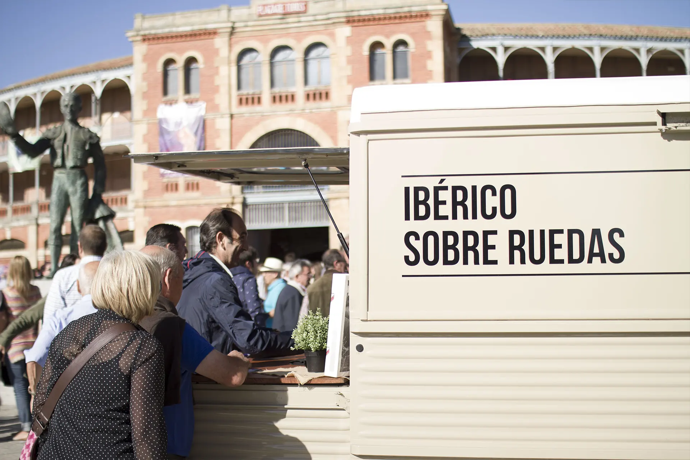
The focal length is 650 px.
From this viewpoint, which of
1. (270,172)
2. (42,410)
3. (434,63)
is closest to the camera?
(42,410)

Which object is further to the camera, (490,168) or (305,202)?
(305,202)

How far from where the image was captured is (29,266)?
22.4 ft

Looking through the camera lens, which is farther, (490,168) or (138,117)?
(138,117)

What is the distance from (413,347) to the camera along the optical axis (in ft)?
9.64

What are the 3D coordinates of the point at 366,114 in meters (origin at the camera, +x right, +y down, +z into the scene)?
(0.10, -0.54, 3.06)

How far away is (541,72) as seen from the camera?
26844 mm

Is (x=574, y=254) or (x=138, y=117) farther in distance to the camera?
(x=138, y=117)

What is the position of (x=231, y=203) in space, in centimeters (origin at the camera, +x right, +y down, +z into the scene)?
(-415, -98, 2381)

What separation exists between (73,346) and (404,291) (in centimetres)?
139

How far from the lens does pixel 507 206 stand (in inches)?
116

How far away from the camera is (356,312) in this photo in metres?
2.96

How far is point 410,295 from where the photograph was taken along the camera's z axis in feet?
9.63

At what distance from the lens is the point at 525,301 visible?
9.45ft

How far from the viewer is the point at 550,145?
2945 mm

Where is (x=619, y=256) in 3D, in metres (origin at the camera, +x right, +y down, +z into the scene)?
(1.21, 0.11, 2.86)

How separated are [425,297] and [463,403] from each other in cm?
50

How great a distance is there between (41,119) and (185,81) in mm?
13479

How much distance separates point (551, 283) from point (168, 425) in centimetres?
182

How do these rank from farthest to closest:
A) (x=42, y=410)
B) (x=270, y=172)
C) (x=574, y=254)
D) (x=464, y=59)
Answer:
(x=464, y=59) → (x=270, y=172) → (x=574, y=254) → (x=42, y=410)

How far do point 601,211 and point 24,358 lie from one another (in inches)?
227

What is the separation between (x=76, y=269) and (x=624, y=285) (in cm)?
403

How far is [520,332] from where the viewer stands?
2.88 meters
